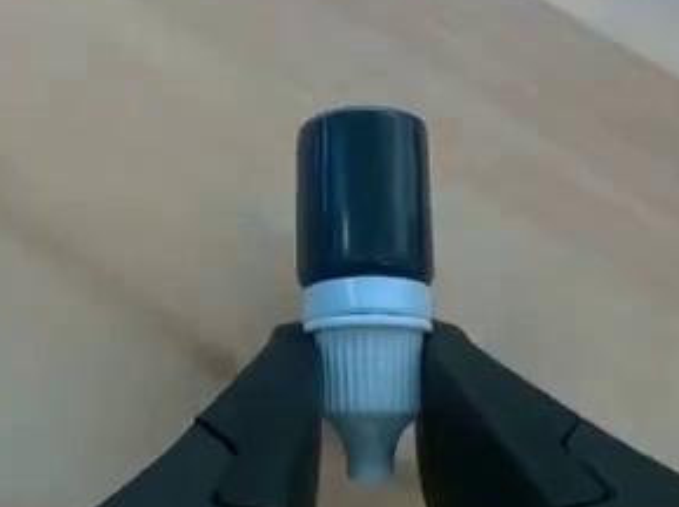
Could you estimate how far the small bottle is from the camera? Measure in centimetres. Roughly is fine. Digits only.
10
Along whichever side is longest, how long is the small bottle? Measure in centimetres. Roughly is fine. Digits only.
5
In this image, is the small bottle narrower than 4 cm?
yep
